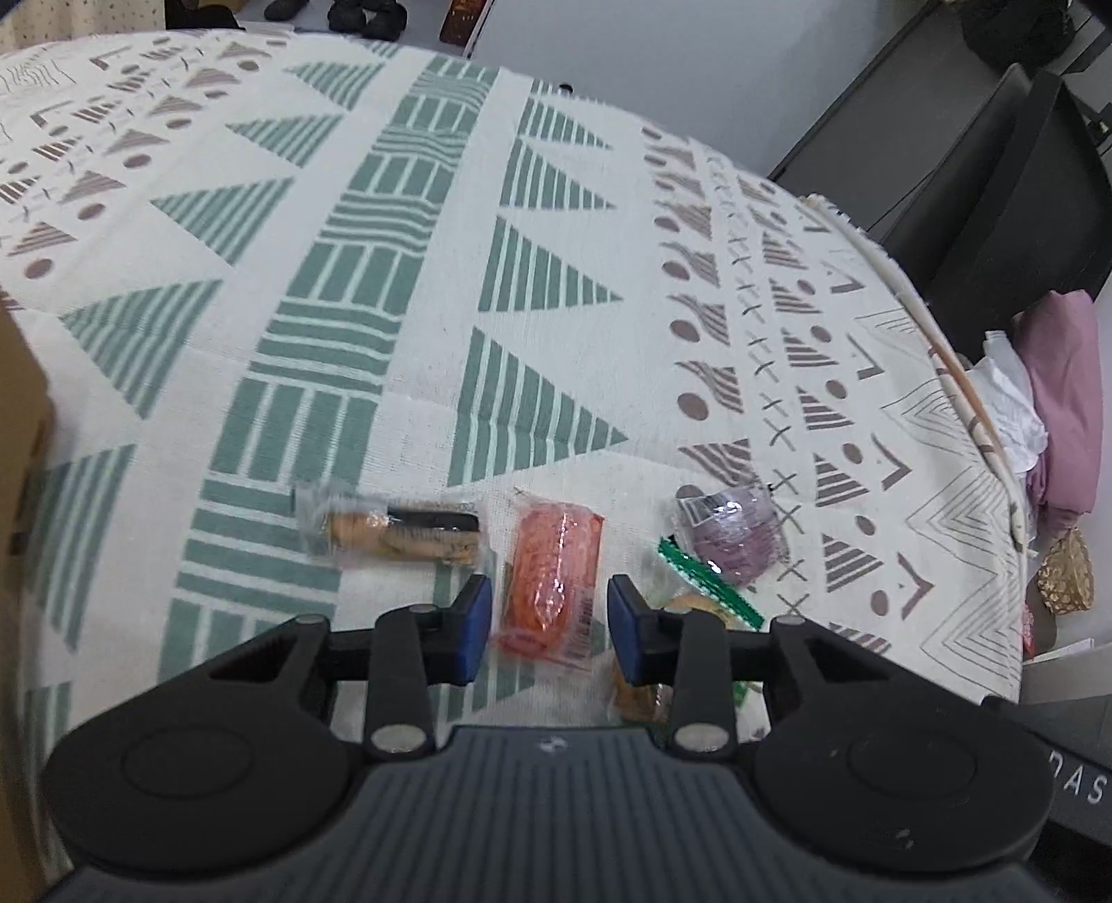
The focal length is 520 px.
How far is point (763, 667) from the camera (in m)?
0.093
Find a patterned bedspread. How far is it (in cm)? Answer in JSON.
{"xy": [431, 292], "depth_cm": 20.6}
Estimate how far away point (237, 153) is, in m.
0.203
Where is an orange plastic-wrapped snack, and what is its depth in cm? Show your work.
Pixel: (553, 567)
Edges: (508, 576), (594, 586)
Apparent span = sqrt((594 - 508)^2 + (586 - 576)^2) = 87 px
Actual span ≈ 2.8 cm
Distance = focal length * actual span / apparent span = 520 * 2.8 / 87 = 16.7 cm
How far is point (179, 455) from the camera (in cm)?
13.8
